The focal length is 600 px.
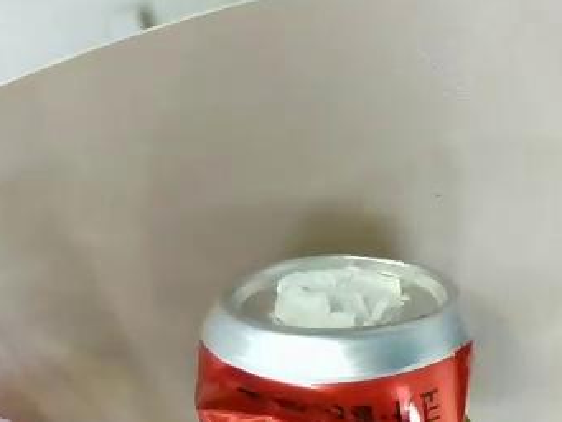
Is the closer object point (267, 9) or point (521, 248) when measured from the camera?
point (267, 9)

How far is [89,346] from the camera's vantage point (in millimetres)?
142

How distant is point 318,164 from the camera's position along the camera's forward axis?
125mm

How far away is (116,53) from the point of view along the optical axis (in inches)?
4.56

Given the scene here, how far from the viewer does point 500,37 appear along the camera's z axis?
115 mm

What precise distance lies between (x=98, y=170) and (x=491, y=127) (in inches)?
3.34

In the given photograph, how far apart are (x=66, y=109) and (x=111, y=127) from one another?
1.0 centimetres

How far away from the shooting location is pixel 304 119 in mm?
121

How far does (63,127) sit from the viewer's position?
121mm

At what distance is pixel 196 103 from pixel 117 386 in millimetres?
77

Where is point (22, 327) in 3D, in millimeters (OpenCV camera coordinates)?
(-66, 28, 139)

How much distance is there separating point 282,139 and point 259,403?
0.054 metres

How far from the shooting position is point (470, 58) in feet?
0.383

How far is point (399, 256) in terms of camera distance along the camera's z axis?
133 mm

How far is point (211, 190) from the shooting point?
0.127m

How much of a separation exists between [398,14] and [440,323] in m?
0.061

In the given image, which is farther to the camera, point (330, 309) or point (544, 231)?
point (544, 231)

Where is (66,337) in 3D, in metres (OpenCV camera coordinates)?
(-0.054, 0.031, 0.141)

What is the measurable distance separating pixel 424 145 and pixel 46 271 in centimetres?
9.0

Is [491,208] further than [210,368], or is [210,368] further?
[491,208]

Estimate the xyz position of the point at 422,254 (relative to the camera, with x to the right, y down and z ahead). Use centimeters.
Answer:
(3.2, 1.0, 13.4)
